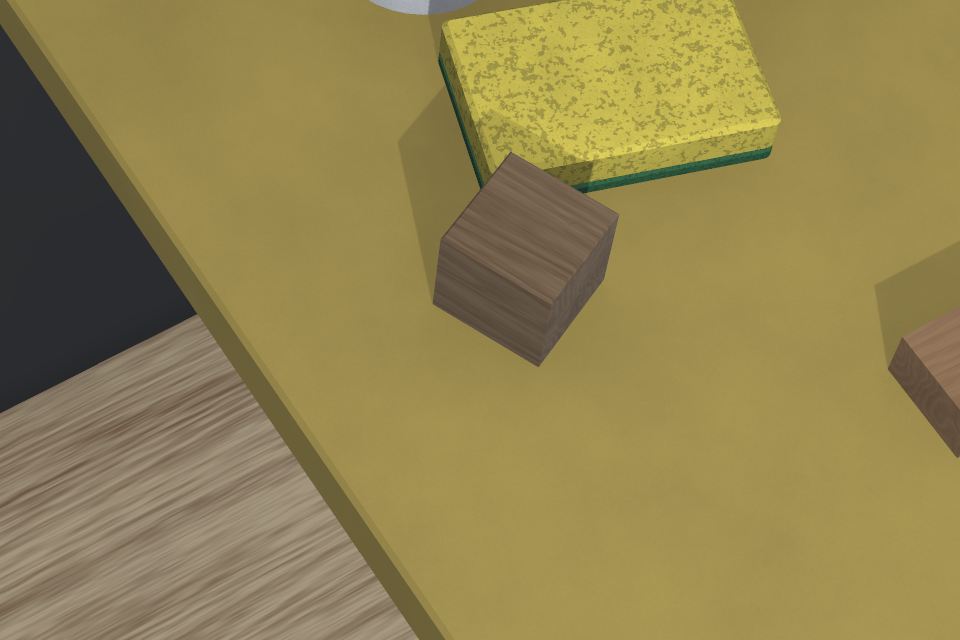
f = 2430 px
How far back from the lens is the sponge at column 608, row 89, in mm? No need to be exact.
870 millimeters

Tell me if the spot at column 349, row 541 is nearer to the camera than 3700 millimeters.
Yes

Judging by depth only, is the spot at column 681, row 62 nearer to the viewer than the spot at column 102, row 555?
Yes

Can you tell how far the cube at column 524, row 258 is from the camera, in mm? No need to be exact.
807 millimeters

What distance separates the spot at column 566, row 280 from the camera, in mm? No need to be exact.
804 millimeters

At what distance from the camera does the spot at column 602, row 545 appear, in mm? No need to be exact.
804 millimeters

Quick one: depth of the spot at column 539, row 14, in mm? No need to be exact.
885 millimeters

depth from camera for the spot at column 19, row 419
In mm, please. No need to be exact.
1559 millimeters

